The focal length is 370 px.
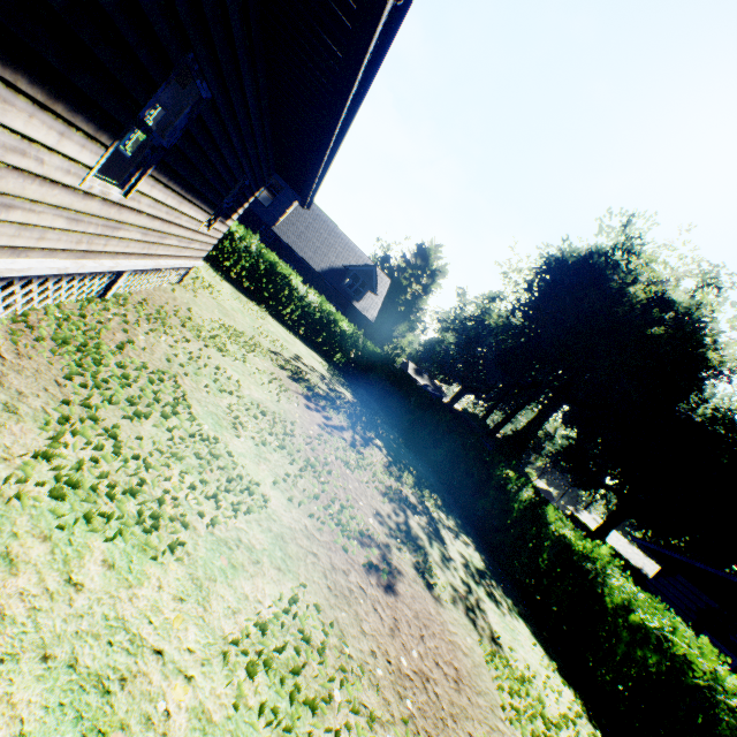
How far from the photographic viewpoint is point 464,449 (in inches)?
594

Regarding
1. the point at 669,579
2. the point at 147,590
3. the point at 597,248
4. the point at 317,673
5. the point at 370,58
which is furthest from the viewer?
the point at 597,248

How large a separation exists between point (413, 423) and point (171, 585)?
55.6ft

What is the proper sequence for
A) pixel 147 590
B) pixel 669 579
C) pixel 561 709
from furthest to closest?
1. pixel 669 579
2. pixel 561 709
3. pixel 147 590

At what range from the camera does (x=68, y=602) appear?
7.70ft

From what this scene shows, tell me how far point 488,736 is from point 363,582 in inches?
82.1

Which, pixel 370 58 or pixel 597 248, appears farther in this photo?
pixel 597 248

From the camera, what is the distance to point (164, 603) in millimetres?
2811

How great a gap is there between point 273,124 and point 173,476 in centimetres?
649

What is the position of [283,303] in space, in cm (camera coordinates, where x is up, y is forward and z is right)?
(343, 1944, -446)

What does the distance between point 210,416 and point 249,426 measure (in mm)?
828

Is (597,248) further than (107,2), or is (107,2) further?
(597,248)

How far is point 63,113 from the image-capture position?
263 centimetres

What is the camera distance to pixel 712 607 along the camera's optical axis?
41.2 feet

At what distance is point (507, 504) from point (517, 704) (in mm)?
7482

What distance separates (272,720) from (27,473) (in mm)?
2531

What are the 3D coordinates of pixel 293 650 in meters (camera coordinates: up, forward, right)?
(-2.55, 3.34, -0.68)

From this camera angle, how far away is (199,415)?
5.52m

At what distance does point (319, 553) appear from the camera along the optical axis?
473cm

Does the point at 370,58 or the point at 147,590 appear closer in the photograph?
the point at 147,590

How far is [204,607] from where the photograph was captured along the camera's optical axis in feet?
9.96

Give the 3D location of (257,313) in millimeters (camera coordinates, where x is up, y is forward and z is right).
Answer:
(2316, 15602, -4705)

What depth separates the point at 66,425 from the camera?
136 inches
